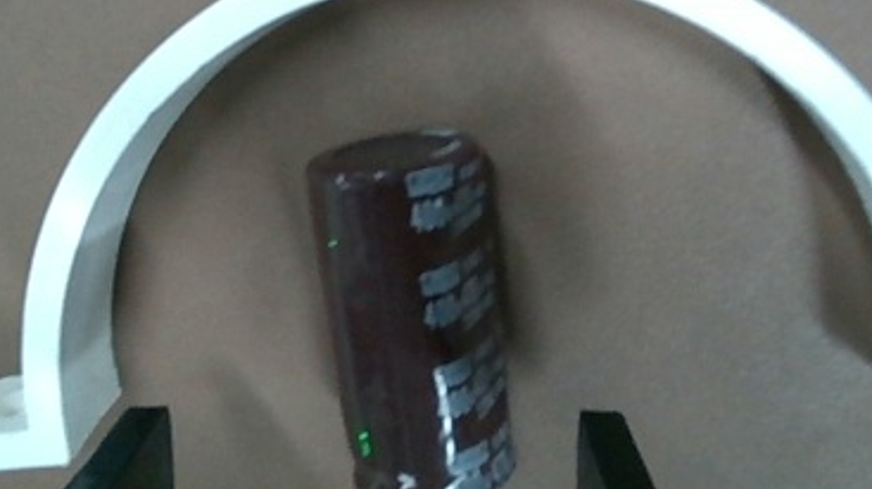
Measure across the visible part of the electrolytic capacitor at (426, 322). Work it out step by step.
True size ≈ 3.1 cm
Opposite edges: (331, 335), (508, 311)
Size in pixels = √((508 - 331)² + (335 - 311)²) = 179 px
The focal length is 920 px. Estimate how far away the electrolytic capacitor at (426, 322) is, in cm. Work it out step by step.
Depth = focal length · true size / size in pixels = 920 · 3.1 / 179 = 15.9 cm
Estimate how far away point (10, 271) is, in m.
0.186
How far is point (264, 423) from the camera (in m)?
0.187
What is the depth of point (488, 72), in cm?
16.6
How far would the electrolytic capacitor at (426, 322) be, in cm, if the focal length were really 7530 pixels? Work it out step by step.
Depth = focal length · true size / size in pixels = 7530 · 3.1 / 179 = 130.4 cm
